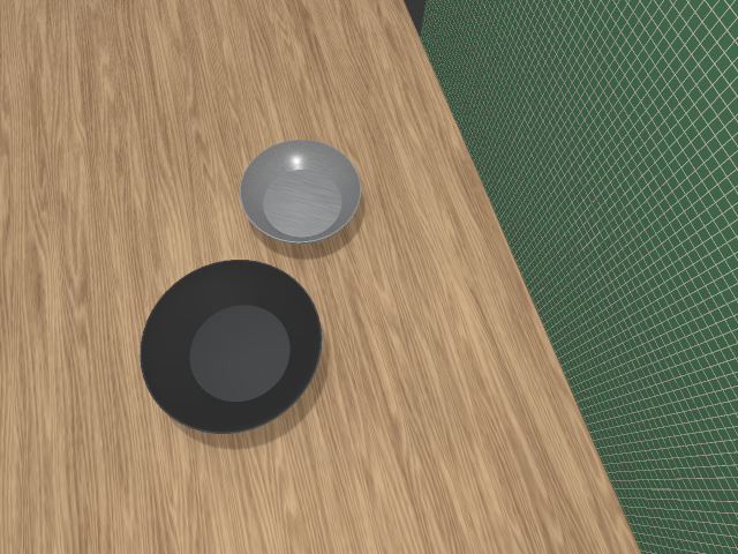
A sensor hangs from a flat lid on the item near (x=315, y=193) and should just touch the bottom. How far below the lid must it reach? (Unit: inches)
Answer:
1
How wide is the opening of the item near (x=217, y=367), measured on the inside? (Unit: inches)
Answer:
6
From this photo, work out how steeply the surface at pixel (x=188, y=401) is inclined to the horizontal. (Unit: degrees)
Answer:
49
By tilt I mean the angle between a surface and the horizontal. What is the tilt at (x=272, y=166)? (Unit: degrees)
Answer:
48
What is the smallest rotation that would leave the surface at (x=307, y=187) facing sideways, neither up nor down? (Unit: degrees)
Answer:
90
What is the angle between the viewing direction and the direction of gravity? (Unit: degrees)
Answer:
23
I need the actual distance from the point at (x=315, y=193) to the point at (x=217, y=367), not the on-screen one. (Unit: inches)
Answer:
8
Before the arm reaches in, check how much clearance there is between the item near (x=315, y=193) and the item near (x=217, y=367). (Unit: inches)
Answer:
1
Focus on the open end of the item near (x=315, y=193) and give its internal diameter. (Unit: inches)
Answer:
5
